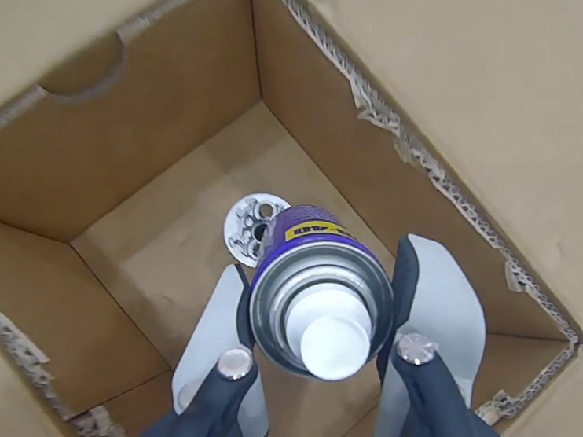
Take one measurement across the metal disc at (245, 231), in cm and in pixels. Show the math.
True size ≈ 5.6 cm
Edges: (232, 255), (268, 193)
Apparent size = √((268 − 232)² + (255 − 193)²) = 72 px
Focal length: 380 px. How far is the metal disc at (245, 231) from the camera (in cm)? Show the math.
Distance = focal length × true size ÷ apparent size = 380 × 5.6 ÷ 72 = 29.6 cm
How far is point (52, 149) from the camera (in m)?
0.23
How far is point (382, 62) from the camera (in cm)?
20.9
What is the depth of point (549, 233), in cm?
20.6
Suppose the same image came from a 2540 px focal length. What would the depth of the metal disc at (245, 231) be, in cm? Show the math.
Distance = focal length × true size ÷ apparent size = 2540 × 5.6 ÷ 72 = 197.6 cm
